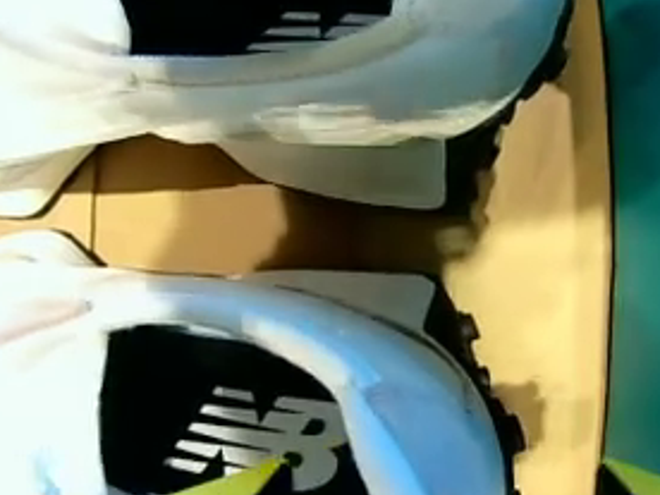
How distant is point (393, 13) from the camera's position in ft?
0.284

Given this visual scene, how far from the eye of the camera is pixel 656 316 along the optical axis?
0.139m

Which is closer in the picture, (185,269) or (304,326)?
(304,326)

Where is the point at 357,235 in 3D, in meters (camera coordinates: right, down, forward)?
(0.010, -0.004, 0.185)

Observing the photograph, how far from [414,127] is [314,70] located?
38mm

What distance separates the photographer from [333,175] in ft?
0.584

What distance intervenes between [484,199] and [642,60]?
0.262 feet

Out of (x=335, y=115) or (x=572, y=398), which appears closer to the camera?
(x=335, y=115)

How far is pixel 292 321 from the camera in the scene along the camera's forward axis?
0.090 meters

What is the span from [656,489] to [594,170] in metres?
0.137

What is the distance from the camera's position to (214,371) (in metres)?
0.142

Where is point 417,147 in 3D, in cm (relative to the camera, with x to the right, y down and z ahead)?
(2.8, -3.3, 16.0)

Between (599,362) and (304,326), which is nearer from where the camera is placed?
(304,326)

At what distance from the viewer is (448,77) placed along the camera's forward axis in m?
0.102

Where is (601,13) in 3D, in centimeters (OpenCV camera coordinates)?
(11.1, -10.5, 17.9)

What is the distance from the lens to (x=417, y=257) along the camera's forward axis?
0.182 meters

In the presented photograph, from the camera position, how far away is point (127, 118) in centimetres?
11.3

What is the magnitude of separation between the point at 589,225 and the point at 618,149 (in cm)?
3.3

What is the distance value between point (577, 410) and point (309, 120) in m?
0.147

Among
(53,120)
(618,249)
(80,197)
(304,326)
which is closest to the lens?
(304,326)

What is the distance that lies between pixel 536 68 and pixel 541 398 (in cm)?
12.4

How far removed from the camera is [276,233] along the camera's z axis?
0.617ft

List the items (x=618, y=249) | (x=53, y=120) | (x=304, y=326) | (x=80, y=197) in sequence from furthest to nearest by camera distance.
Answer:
1. (x=80, y=197)
2. (x=618, y=249)
3. (x=53, y=120)
4. (x=304, y=326)
